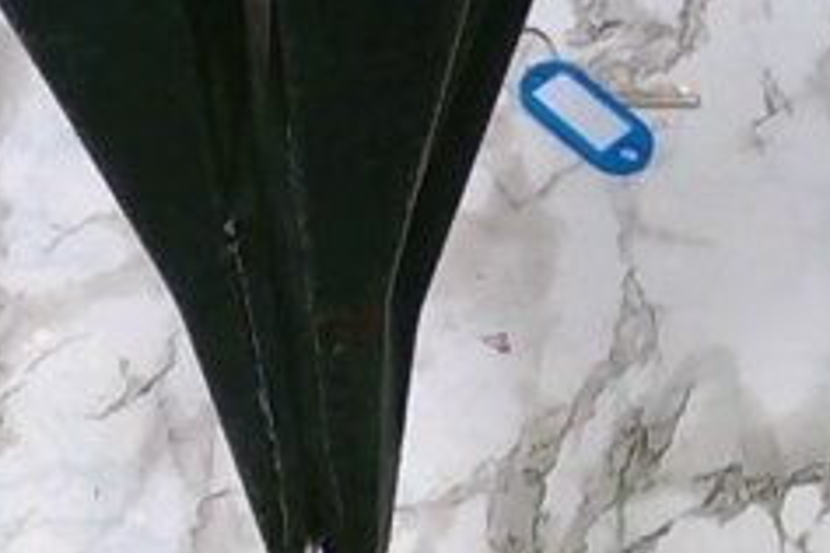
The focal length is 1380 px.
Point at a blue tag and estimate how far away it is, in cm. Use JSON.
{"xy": [562, 99], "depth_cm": 42.7}
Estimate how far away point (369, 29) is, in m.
0.10
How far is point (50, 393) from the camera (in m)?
0.37
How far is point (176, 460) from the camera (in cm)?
36.0
